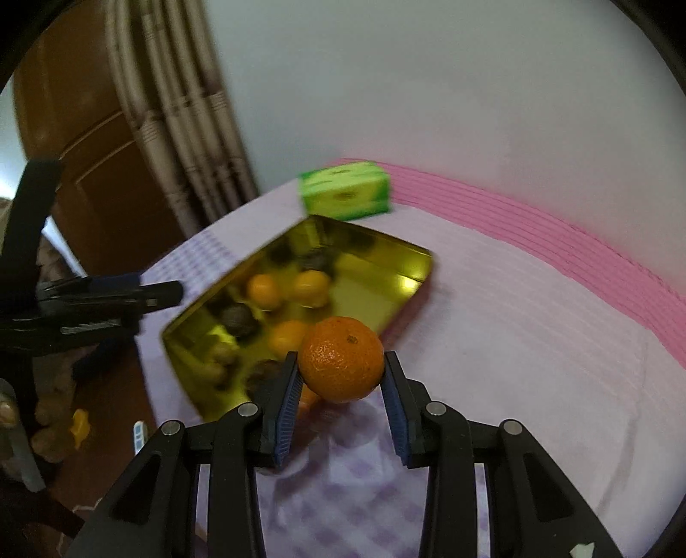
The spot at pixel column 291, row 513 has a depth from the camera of 14.0 cm.
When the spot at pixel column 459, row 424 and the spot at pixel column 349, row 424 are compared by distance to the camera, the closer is the spot at pixel column 459, row 424.
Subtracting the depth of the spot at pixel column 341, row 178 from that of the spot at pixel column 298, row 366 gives -25.5 cm.
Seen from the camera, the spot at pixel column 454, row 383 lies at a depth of 19.5 cm.
